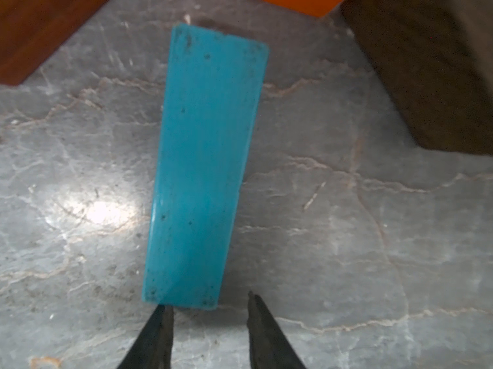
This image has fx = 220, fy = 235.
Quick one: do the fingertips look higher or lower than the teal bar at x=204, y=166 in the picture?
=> lower
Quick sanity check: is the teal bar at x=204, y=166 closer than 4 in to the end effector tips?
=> yes
